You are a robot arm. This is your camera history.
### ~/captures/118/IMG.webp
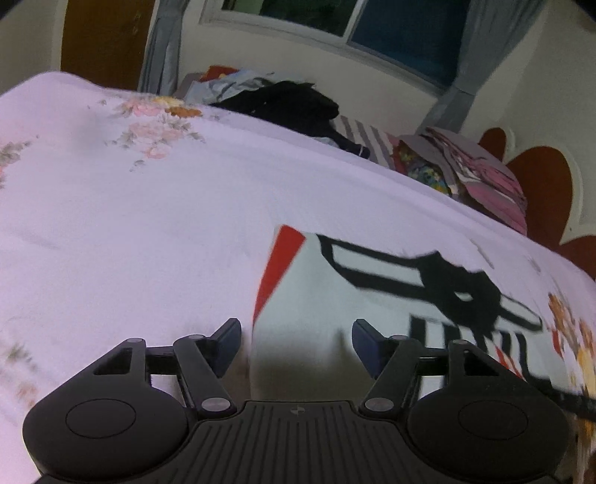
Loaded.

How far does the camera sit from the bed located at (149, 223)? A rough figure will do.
approx. 21cm
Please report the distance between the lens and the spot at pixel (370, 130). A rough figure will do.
approx. 148cm
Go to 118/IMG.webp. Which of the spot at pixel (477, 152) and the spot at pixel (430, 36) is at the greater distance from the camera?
the spot at pixel (430, 36)
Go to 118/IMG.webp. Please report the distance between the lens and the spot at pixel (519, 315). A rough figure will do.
approx. 30cm
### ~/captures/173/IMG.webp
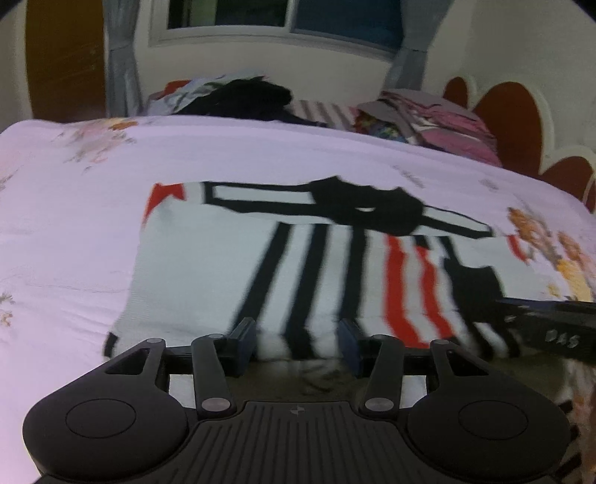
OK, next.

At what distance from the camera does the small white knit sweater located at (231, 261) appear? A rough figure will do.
approx. 23cm
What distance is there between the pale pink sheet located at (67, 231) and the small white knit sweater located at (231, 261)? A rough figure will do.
approx. 20cm
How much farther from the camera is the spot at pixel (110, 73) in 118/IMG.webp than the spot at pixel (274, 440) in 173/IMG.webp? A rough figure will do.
113cm
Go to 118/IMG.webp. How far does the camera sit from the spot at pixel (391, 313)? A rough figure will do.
approx. 22cm
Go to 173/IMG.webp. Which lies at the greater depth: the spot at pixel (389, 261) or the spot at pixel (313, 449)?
the spot at pixel (389, 261)
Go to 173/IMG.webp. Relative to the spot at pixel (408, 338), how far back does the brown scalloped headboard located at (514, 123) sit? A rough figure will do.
approx. 76cm
